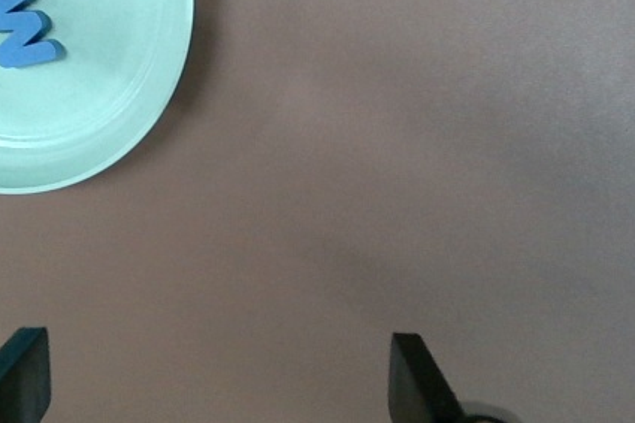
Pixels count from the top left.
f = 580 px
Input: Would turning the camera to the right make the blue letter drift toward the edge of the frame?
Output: yes
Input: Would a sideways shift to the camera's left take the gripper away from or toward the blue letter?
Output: toward
